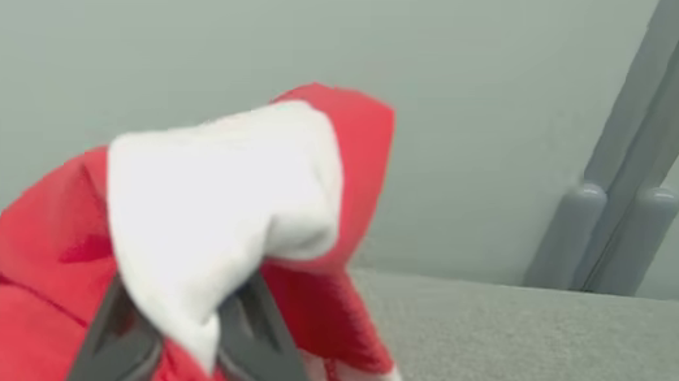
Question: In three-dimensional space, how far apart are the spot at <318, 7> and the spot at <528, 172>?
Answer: 0.261 metres

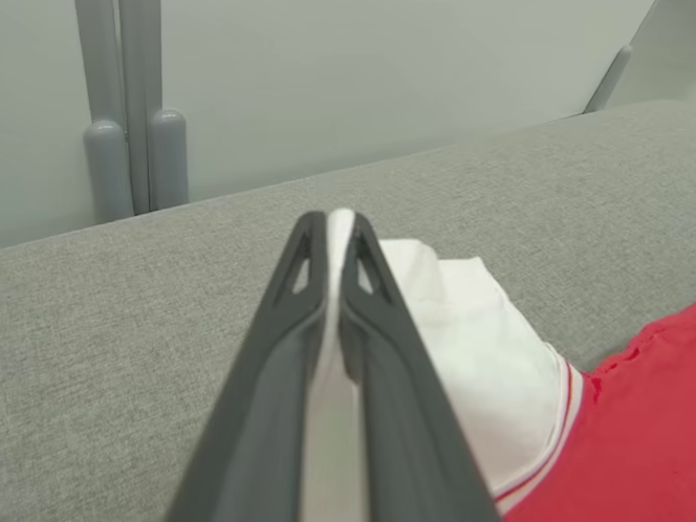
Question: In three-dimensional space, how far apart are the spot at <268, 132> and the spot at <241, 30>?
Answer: 0.148 metres

